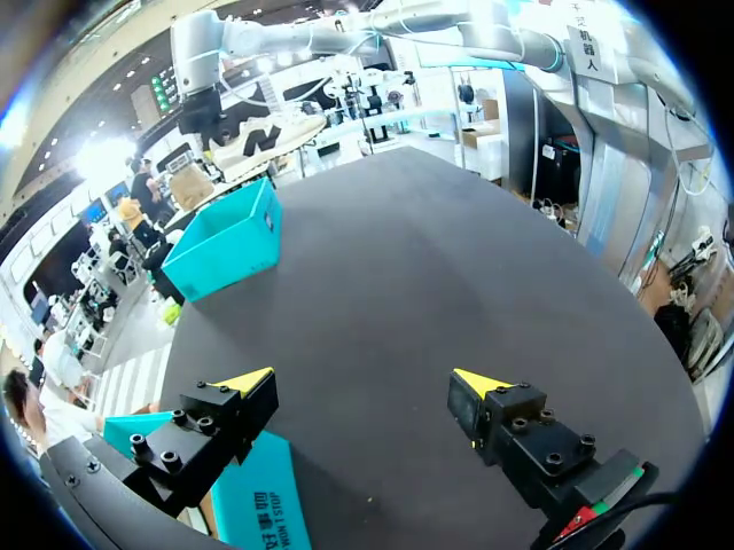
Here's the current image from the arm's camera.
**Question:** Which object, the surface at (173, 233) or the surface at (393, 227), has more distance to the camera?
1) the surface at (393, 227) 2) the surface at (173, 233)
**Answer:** 2

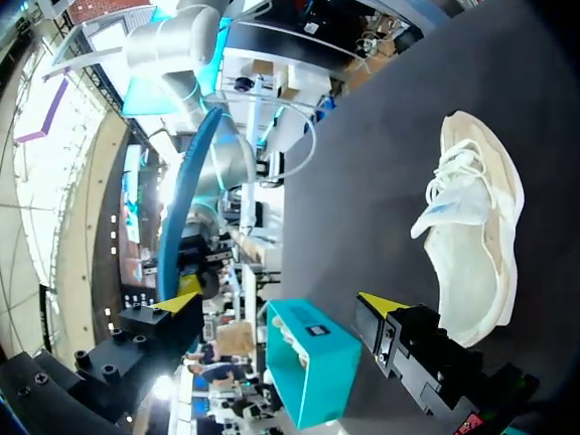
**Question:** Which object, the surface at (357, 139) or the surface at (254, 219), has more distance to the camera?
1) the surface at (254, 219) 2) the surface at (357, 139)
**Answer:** 1

